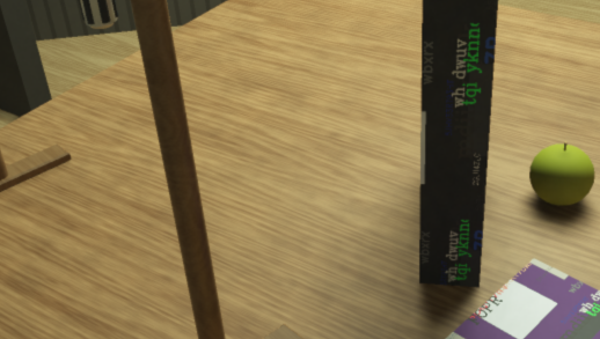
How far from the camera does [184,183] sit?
21.28 inches

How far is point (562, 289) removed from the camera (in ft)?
2.359

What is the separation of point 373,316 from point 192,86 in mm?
497

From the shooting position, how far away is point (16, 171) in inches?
37.11

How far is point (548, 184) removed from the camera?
0.809 meters

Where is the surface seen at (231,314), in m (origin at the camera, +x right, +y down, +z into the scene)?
(-0.062, 0.131, 0.745)

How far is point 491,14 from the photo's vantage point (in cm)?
59.5

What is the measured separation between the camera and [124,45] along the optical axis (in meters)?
2.863

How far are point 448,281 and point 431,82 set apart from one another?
0.683 ft

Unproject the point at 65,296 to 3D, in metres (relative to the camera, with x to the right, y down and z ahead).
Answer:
(-0.220, 0.120, 0.781)

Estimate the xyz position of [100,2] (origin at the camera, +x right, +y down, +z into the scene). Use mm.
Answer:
(-127, -106, 523)

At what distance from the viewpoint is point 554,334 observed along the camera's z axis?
0.677 m

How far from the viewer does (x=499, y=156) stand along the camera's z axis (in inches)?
36.14

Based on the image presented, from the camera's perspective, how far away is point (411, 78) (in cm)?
108.3
